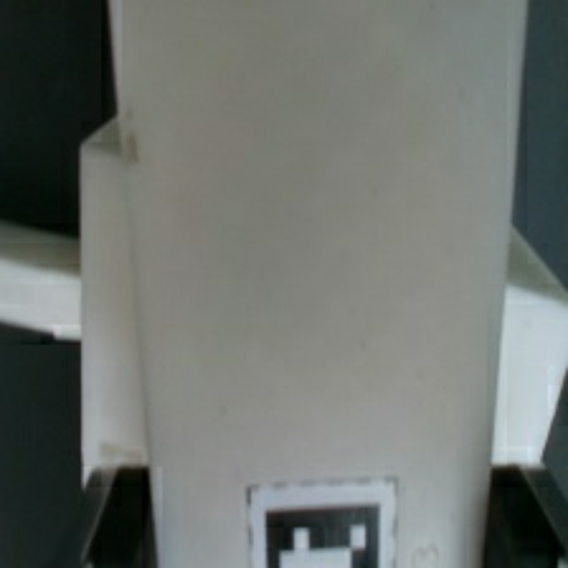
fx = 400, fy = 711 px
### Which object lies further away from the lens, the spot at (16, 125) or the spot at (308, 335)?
the spot at (16, 125)

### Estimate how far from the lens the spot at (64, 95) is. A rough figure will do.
22 cm

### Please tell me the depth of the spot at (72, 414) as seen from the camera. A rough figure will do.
25 cm

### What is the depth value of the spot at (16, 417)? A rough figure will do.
25 cm

